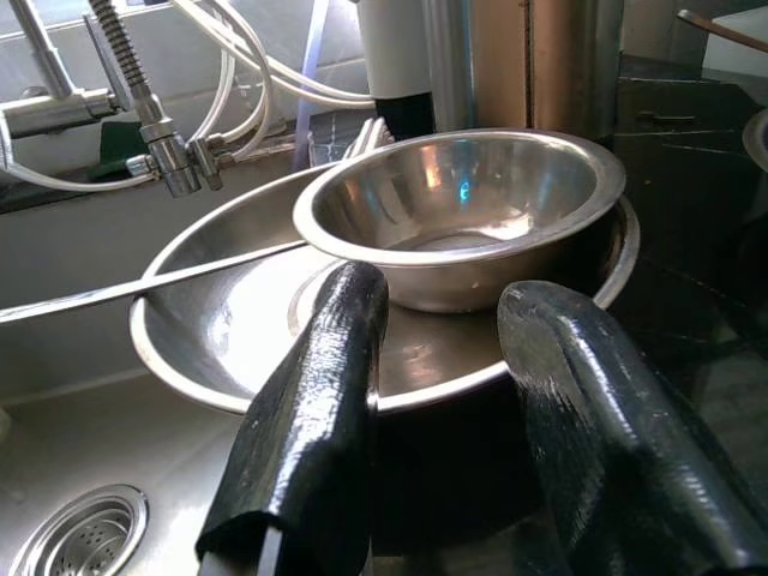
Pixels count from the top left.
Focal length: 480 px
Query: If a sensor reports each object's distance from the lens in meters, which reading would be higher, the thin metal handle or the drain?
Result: The drain
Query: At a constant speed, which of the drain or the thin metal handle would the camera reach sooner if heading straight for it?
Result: The thin metal handle
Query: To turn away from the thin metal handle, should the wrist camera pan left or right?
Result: Right
